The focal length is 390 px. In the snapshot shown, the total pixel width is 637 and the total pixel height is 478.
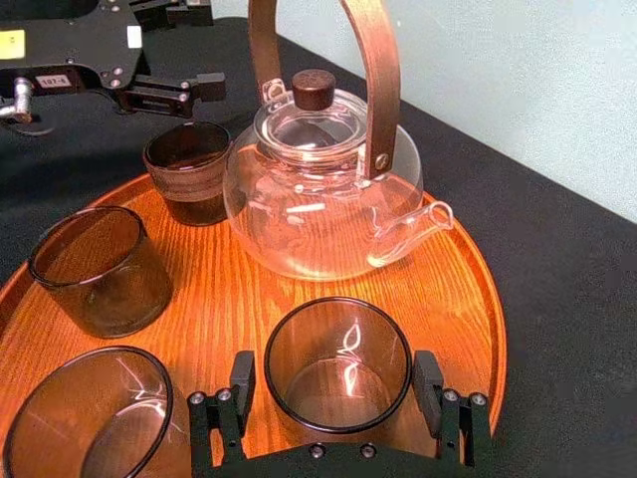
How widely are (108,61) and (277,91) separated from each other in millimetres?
113

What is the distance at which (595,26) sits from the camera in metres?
0.274

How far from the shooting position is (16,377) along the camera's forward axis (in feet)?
0.781

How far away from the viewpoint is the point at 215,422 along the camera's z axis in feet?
0.494

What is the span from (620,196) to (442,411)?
0.275m

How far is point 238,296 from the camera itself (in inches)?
10.78

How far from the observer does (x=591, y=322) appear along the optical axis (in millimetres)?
249

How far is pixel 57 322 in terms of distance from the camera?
265 millimetres

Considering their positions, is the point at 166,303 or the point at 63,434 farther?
the point at 166,303

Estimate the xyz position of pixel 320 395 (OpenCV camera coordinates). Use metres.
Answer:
(0.000, 0.079, 0.206)

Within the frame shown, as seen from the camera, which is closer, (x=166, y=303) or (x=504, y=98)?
(x=166, y=303)

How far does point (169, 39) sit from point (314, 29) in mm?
272

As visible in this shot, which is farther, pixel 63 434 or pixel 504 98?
pixel 504 98

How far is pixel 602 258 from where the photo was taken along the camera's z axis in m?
0.283

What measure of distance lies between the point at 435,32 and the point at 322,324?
1.087 ft

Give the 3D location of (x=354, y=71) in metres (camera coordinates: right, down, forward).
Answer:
(0.045, -0.229, 0.515)

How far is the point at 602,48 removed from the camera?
0.276m
